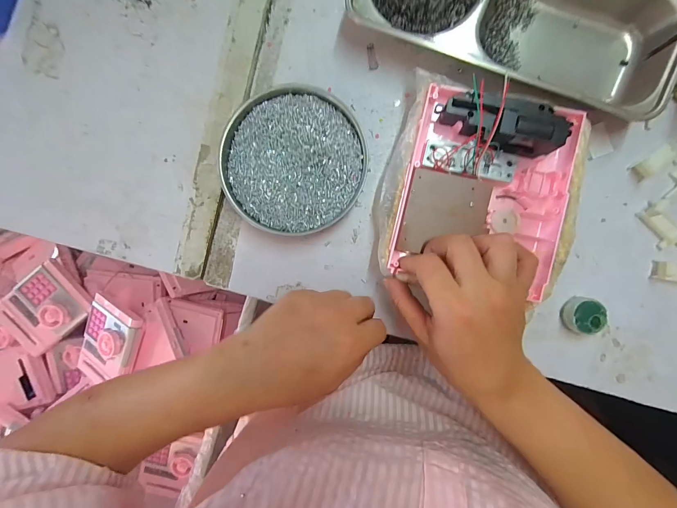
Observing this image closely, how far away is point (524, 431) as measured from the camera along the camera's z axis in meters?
0.238

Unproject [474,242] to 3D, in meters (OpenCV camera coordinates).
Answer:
(0.103, -0.008, 0.239)

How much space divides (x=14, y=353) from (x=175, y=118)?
2.239ft

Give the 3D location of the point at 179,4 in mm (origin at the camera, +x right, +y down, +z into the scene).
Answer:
(-156, -246, 313)

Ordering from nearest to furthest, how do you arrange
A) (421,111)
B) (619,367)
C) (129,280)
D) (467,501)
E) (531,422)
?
(467,501)
(531,422)
(421,111)
(619,367)
(129,280)

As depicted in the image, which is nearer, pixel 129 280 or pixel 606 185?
pixel 606 185

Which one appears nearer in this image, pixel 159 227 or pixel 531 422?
pixel 531 422

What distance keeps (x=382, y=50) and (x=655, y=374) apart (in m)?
0.401

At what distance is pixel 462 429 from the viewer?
0.289 m

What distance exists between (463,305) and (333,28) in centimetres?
28.9

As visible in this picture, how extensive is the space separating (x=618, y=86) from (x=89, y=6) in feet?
1.707

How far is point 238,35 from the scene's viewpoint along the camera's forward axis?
0.310m

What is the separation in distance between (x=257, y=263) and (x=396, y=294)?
14.3cm

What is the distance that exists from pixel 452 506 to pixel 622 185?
316mm

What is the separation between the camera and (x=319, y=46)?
31.5 cm

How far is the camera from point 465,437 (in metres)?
0.277

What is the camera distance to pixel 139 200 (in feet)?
1.051

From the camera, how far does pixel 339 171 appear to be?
0.994 ft

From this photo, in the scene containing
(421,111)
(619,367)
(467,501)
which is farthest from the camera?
(619,367)

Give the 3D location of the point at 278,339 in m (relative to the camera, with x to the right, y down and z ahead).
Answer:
(-0.044, 0.063, 0.233)

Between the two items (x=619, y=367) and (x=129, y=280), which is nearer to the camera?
(x=619, y=367)

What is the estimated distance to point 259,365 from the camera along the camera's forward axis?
22.5 centimetres

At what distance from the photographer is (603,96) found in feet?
0.975
